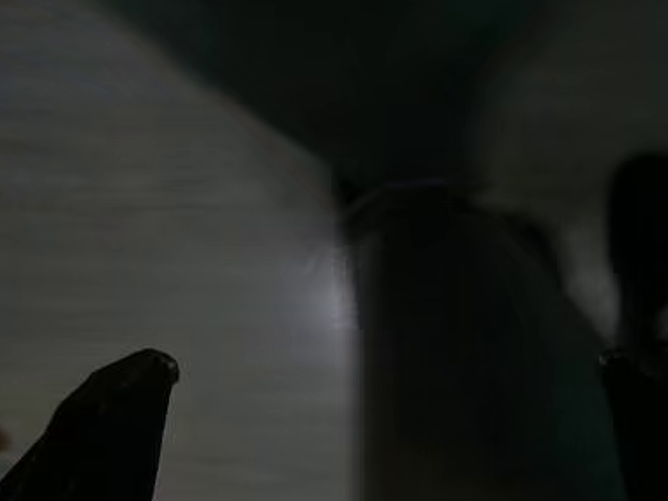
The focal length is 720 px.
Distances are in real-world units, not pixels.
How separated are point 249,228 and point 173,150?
8.3cm

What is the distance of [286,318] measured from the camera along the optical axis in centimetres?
58.1

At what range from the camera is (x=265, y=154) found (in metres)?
0.561

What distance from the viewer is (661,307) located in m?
0.463

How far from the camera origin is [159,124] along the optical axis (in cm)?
56.1

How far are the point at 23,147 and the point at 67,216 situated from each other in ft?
0.203

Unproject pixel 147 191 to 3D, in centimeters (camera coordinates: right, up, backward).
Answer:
(-14.7, 4.6, -57.2)

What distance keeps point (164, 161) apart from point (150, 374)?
0.485 m

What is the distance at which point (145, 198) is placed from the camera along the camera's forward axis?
0.573 metres

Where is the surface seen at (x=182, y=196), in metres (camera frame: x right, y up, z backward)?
(-0.119, 0.042, -0.571)

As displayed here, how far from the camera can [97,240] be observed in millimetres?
586

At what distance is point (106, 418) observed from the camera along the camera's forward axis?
0.086m

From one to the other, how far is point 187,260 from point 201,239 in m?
0.021

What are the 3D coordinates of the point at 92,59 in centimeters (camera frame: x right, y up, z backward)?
(-18.2, 14.4, -55.3)

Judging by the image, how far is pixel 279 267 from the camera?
576 millimetres

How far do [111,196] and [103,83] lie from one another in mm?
86

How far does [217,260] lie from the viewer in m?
0.577
